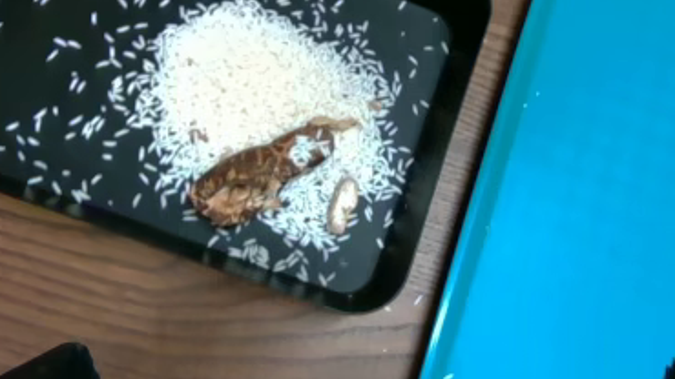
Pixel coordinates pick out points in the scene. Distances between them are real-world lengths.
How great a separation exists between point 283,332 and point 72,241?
11.1cm

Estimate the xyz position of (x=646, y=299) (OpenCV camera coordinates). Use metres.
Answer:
(0.168, 0.060, 0.310)

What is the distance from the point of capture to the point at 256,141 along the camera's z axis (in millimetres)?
307

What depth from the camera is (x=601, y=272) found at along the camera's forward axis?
1.019ft

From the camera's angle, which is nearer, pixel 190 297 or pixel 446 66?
pixel 190 297

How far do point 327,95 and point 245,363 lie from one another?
0.462 feet

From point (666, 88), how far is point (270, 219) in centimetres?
24.2

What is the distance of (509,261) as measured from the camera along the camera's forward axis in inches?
12.14

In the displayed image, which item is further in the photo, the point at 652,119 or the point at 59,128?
the point at 652,119

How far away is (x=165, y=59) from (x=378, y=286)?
0.526 ft

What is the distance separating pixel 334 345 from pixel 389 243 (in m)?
0.057

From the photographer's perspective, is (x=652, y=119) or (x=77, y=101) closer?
(x=77, y=101)

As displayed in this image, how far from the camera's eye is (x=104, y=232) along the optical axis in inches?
11.72

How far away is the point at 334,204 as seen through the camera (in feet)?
0.999

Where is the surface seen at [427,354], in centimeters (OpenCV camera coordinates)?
(4.4, 8.0, 28.7)

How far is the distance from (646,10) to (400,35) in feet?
0.513

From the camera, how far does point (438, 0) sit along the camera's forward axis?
1.049 ft

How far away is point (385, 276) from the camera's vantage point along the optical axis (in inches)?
11.56

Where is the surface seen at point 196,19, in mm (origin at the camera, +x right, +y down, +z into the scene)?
(-74, -91, 318)

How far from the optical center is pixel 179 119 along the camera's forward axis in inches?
12.09

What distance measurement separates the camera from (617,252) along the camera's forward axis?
0.314m
